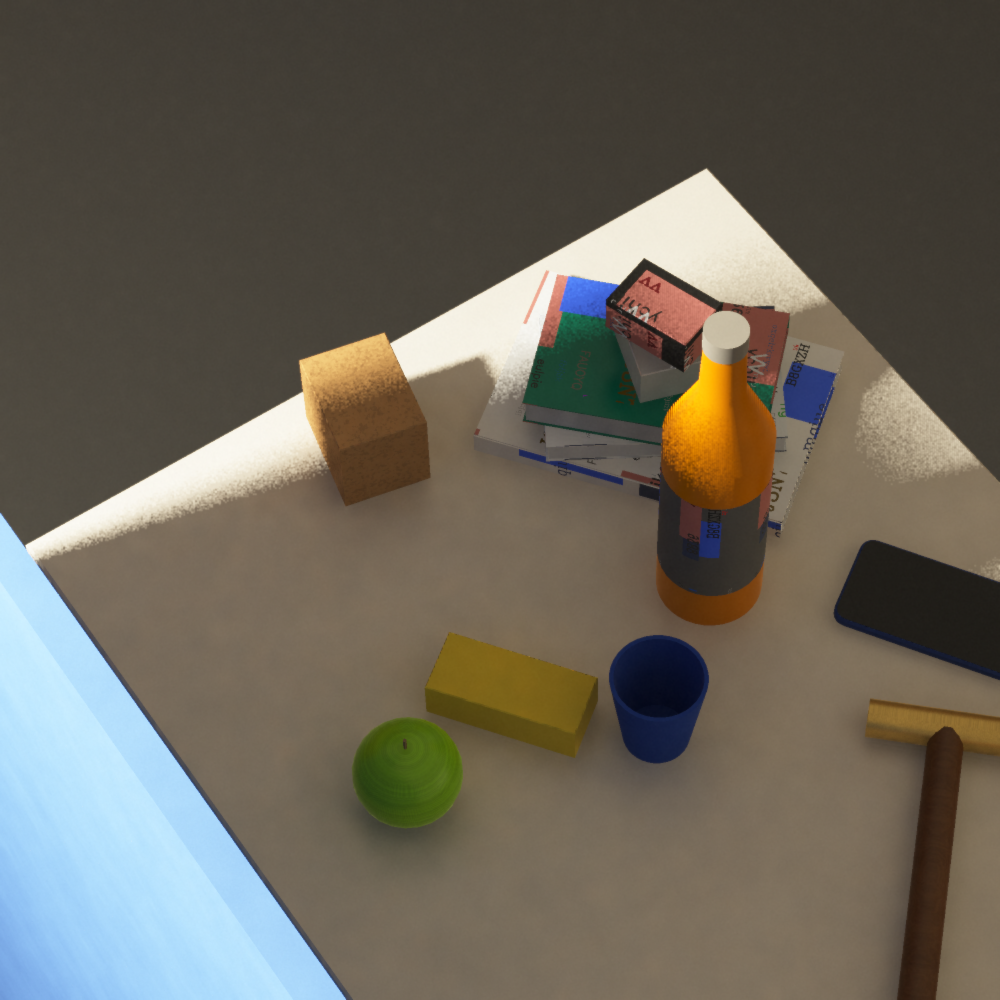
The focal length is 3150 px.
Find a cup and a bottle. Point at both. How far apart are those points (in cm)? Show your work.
Cup: at (658, 695), depth ≈ 218.5 cm
Bottle: at (715, 484), depth ≈ 208.2 cm
Offset in the image plane ≈ 14.9 cm
Depth offset = 218.5 - 208.2 = 10.3 cm
Straight-line distance = √(offset in the image plane² + depth offset²) = √(14.9² + 10.3²) = 18.1 cm
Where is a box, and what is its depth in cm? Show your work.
Position in the image: (365, 419)
Opposite edges: (341, 347), (390, 490)
Size in the image = √((390 - 341)² + (490 - 347)²) = 151 px
Actual size ≈ 11.0 cm
Depth = focal length · actual size / size in the image = 3150 · 11.0 / 151 = 229.5 cm
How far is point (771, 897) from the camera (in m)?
2.12
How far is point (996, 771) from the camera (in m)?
2.16
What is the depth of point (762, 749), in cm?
217.7
